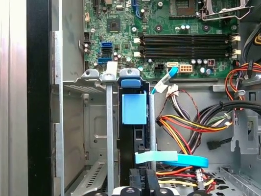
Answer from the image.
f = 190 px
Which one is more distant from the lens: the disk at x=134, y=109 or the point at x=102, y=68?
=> the point at x=102, y=68
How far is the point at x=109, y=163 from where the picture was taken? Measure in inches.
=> around 6.7 inches
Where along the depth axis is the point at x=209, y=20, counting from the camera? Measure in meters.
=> around 0.307 meters
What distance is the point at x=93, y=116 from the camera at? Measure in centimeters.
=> around 32.3 centimeters
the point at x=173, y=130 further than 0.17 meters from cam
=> yes
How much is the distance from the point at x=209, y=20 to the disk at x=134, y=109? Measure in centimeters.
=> around 22.8 centimeters
